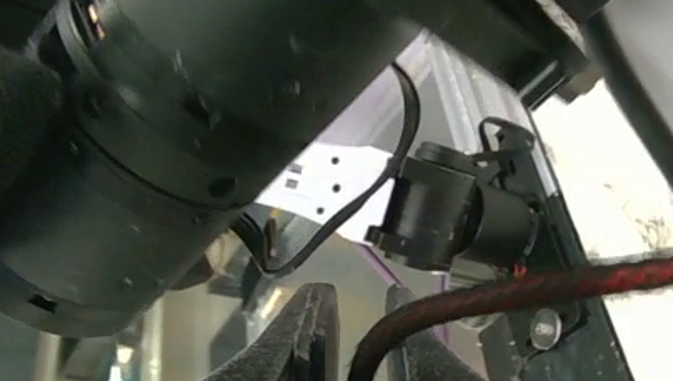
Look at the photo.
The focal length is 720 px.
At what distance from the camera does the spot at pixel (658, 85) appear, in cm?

16.3 cm

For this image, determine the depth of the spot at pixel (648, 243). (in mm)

470 mm

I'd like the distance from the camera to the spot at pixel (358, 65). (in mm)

132 mm

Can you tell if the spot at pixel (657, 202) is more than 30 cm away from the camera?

Yep

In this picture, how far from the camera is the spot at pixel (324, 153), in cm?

48.1 cm

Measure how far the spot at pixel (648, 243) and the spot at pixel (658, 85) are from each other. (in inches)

13.4 in

